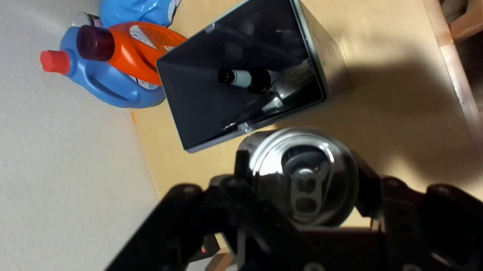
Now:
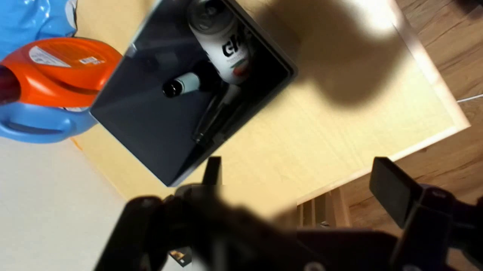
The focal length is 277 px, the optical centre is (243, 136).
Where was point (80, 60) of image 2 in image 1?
[164, 46]
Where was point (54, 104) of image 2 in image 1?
[132, 73]
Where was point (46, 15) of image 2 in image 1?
[154, 5]
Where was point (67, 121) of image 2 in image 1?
[135, 93]
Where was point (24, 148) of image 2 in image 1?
[93, 104]
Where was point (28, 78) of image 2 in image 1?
[122, 46]
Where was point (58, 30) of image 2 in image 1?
[157, 19]
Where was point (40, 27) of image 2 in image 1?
[145, 12]
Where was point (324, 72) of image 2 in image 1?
[373, 121]
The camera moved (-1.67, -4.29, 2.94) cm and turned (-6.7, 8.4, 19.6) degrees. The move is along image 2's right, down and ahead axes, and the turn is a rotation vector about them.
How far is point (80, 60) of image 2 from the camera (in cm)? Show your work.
Match in image 1: (164, 46)
Lens distortion: small
With the camera's turn undone = (164, 46) rotated by (6.7, -8.4, -19.6) degrees = (79, 45)
Shift in y = 45 − 60 = -15 px
Pixels from centre = 45 − 136 = -91 px
Depth = (focal length × move down − pixels from centre × move ahead) ÷ shift = (277 × (-4.29) − (-91) × 2.94) ÷ (-15) = (-1188.33 − (-267.54)) ÷ (-15) = -920.79 ÷ (-15) = 61.4 cm
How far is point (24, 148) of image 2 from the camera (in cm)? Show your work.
Match in image 1: (93, 104)
Lens distortion: small
With the camera's turn undone = (93, 104) rotated by (6.7, -8.4, -19.6) degrees = (26, 132)
Shift in y = 132 − 148 = -16 px
Pixels from centre = 132 − 136 = -4 px
Depth = (focal length × move down − pixels from centre × move ahead) ÷ shift = (277 × (-4.29) − (-4) × 2.94) ÷ (-16) = (-1188.33 − (-11.76)) ÷ (-16) = -1176.57 ÷ (-16) = 73.5 cm
